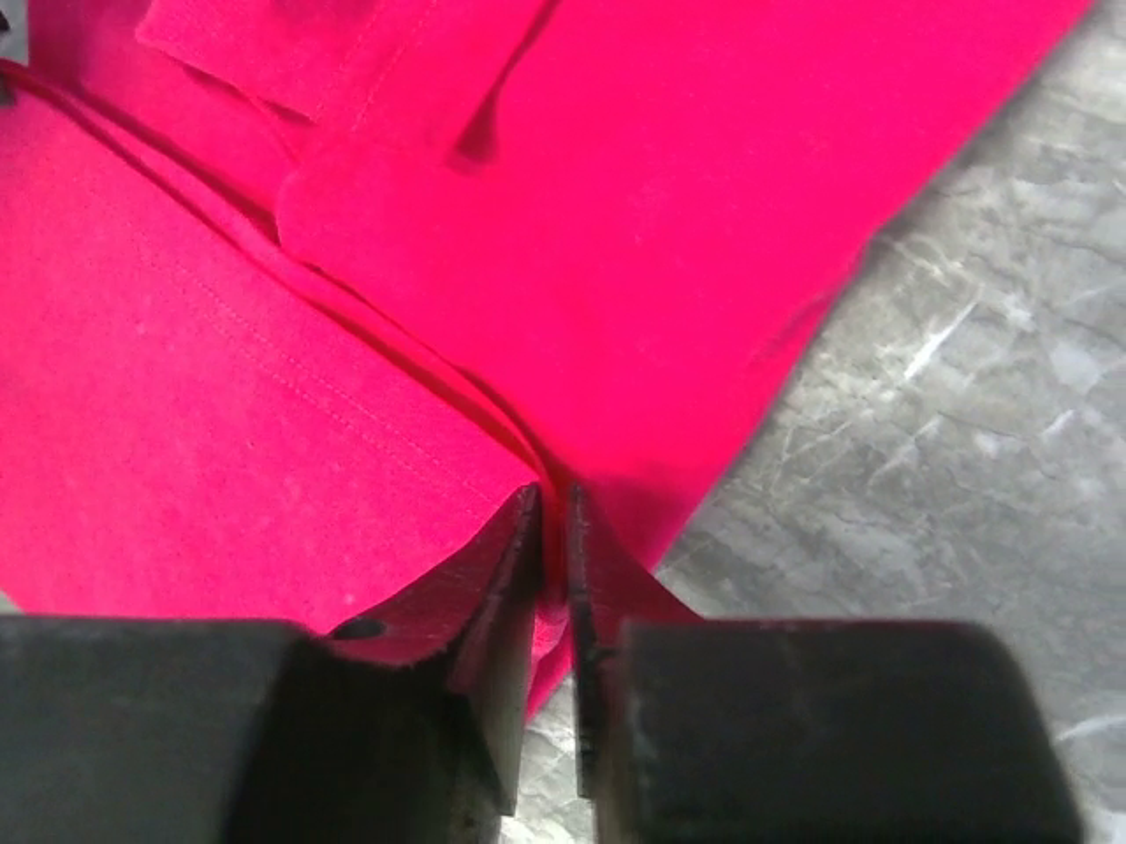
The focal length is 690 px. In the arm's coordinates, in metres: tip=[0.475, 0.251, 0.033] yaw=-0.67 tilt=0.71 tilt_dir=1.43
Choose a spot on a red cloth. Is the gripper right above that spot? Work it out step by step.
Red cloth: pixel (565, 229)
Spot straight below the gripper: (553, 502)
Gap right in the image ≈ 0.001 m
Gap up in the image ≈ 0.057 m
Image right, in the arm's axes = (cos(yaw), sin(yaw)) = (cos(-0.67), sin(-0.67)) = (0.784, -0.621)
Image up, in the arm's axes = (-sin(yaw), cos(yaw)) = (0.621, 0.784)
Move = gap right × image right + gap up × image up = 0.001 × (0.784, -0.621) + 0.057 × (0.621, 0.784) = (0.036, 0.044) m
Goal = tip + move = (0.475, 0.251) + (0.036, 0.044) = (0.511, 0.295) m
Length of the move = √(0.036² + 0.044²) = 0.057 m
Lined up (within 0.02 m)? 0.057 ≥ 0.02, so no
